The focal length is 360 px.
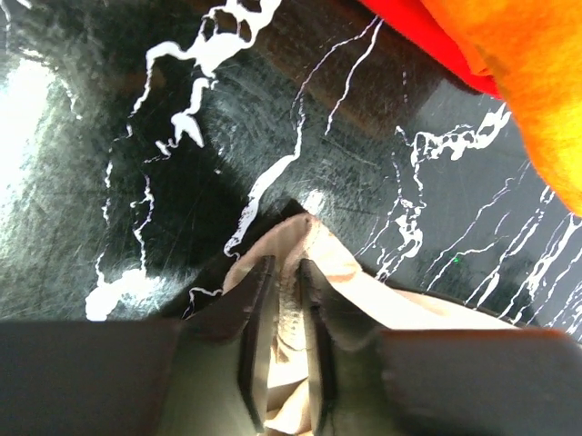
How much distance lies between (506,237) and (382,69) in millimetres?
157

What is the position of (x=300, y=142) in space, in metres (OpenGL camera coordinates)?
(0.003, 0.031, -0.138)

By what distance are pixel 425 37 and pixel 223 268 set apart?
0.120 metres

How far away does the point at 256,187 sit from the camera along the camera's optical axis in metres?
0.139

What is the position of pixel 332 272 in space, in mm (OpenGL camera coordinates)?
(18, -24, -162)

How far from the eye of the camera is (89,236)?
12.0 cm

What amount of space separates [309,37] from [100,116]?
2.90 inches

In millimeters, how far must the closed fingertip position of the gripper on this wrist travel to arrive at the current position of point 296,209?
25

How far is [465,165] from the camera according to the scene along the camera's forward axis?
0.185 metres

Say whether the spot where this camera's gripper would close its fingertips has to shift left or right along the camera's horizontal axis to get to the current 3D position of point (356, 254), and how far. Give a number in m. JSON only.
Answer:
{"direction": "right", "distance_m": 0.034}

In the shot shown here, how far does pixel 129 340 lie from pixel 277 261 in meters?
0.117

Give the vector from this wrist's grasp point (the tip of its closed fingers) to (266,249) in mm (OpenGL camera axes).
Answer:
(-9, 8, 1)

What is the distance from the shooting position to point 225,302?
3.72 inches

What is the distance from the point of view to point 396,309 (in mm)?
202

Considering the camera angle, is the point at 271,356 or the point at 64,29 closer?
the point at 64,29

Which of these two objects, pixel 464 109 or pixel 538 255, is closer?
pixel 464 109

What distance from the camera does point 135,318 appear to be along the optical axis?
0.140 metres

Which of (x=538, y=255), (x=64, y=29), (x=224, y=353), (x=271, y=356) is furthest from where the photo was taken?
(x=538, y=255)

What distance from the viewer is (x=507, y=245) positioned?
0.777 feet

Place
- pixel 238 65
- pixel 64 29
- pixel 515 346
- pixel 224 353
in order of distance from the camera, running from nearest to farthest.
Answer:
pixel 515 346, pixel 224 353, pixel 64 29, pixel 238 65

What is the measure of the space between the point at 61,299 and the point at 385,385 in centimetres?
12.6

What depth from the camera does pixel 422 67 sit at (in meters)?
0.148

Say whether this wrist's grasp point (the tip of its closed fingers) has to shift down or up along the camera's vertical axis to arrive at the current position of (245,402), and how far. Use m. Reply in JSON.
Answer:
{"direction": "down", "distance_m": 0.021}

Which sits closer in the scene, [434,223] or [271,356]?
[271,356]

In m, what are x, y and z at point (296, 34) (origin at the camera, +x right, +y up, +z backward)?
(0.002, 0.064, -0.121)

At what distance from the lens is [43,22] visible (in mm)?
92

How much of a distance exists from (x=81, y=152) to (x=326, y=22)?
0.092 meters
